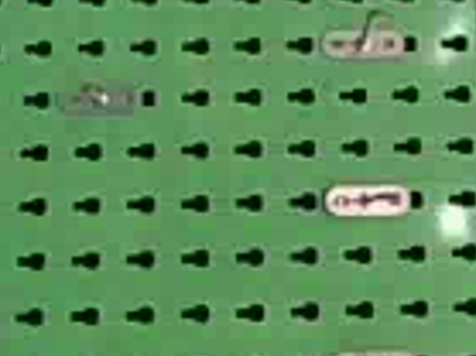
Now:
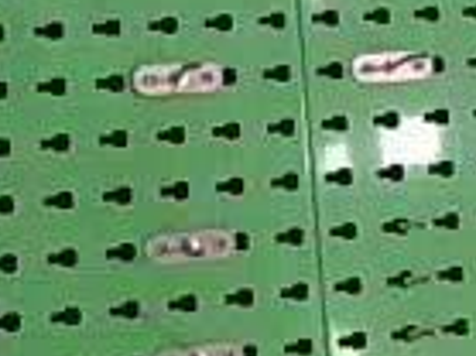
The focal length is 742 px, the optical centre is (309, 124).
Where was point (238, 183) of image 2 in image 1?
[421, 306]
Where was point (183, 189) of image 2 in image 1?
[367, 309]
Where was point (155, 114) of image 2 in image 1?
[345, 234]
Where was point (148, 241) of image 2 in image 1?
out of view
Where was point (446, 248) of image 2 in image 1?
out of view
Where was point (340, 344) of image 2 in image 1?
out of view
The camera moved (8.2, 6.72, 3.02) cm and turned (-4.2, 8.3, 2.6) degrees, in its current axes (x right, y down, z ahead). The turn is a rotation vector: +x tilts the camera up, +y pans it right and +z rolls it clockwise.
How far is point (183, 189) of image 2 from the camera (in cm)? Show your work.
In image 1: (367, 309)
Lens distortion: small
Without the rotation = (367, 309) rotated by (4.2, -8.3, -2.6) degrees = (266, 252)
Disparity in x = 266 − 183 = 83 px
Pixels from centre = 266 − 309 = -43 px
Depth = (focal length × move right − pixels from centre × move ahead) / disparity = (742 × 8.2 − (-43) × 3.02) / 83 = (6084.4 − (-129.86)) / 83 = 6214.26 / 83 = 74.9 cm
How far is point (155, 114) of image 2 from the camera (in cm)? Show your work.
In image 1: (345, 234)
Lens distortion: small
Without the rotation = (345, 234) rotated by (4.2, -8.3, -2.6) degrees = (241, 180)
Disparity in x = 241 − 155 = 86 px
Pixels from centre = 241 − 309 = -68 px
Depth = (focal length × move right − pixels from centre × move ahead) / disparity = (742 × 8.2 − (-68) × 3.02) / 86 = (6084.4 − (-205.36)) / 86 = 6289.76 / 86 = 73.1 cm
